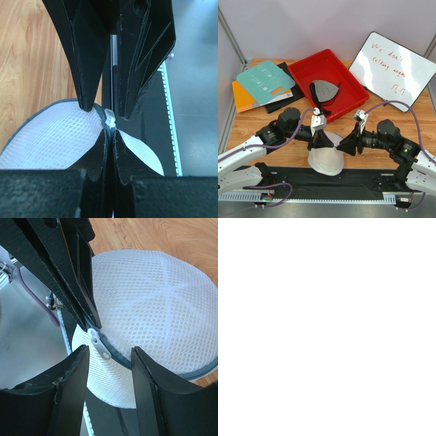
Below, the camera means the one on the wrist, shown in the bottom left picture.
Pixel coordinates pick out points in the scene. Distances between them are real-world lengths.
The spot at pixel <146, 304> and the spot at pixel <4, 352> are 56 cm apart.
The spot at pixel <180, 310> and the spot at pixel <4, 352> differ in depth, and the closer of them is the spot at pixel <180, 310>.
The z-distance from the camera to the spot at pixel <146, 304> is 17 cm.
